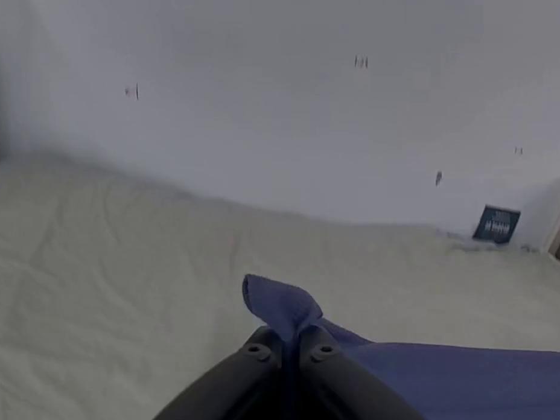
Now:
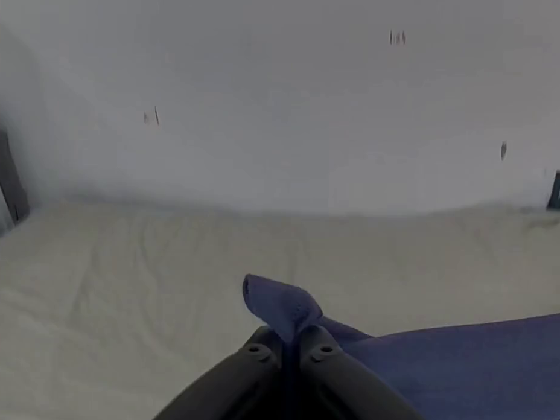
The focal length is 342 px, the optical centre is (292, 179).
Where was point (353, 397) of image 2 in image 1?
on the gripper
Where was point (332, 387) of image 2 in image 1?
on the gripper
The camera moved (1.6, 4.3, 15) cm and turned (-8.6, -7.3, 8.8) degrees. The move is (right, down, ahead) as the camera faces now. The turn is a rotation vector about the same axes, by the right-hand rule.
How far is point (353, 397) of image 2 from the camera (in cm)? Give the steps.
Same point in image 1: it moves with the camera, so can't triangulate
Estimated depth ≈ 6.8 cm
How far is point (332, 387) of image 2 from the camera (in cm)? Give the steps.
Same point in image 1: it moves with the camera, so can't triangulate
Estimated depth ≈ 7.2 cm
